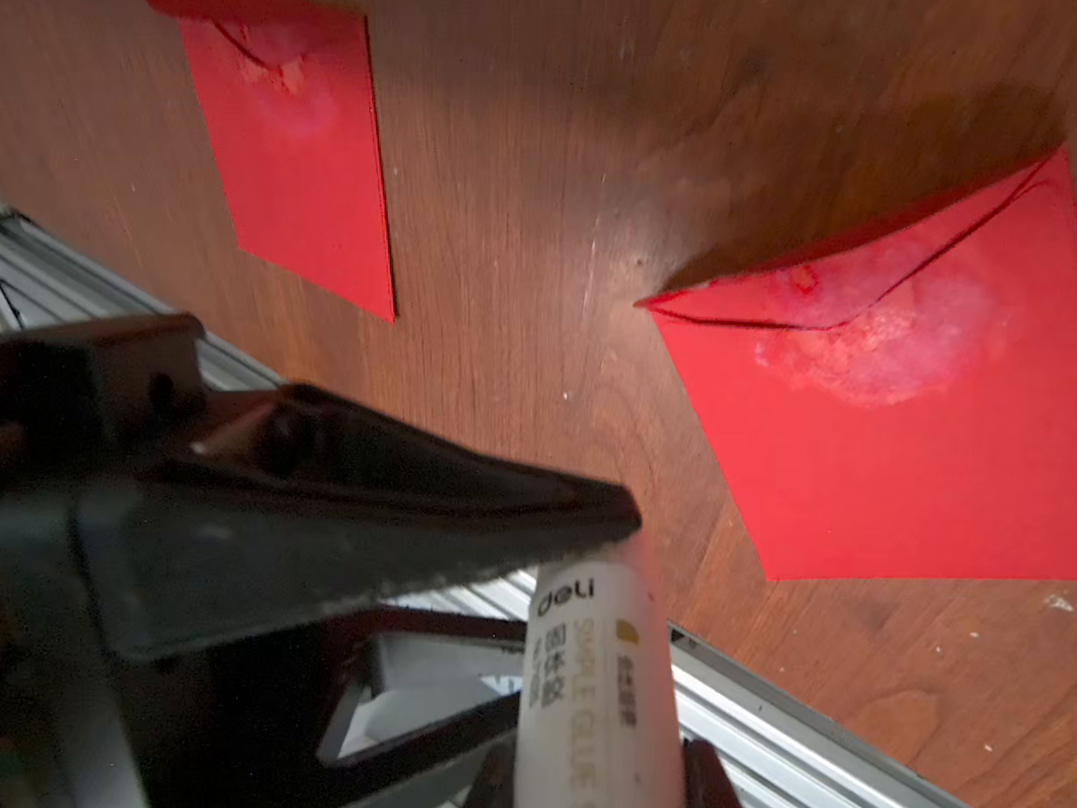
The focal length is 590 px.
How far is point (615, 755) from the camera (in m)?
0.07
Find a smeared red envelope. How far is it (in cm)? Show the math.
Pixel: (913, 439)
Edge pixels: (855, 229), (982, 579)
Span in pixels = sqrt((982 - 855)^2 + (579 - 229)^2) = 372 px
Physical span: about 11.2 cm
Depth = focal length * physical span / span in pixels = 590 * 11.2 / 372 = 17.8 cm
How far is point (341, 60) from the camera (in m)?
0.21
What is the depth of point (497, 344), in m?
0.24
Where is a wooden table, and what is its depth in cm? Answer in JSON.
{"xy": [614, 67], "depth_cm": 16.2}
